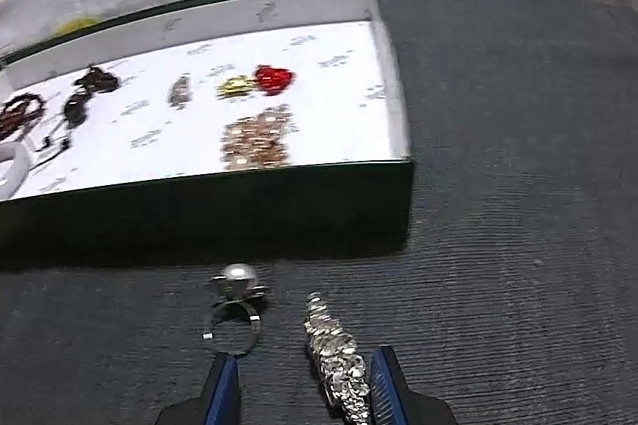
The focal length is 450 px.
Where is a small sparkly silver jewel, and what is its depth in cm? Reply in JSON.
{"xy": [333, 352], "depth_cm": 13.1}
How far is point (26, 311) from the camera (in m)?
0.164
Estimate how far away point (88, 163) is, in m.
0.223
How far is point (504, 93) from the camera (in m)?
0.214
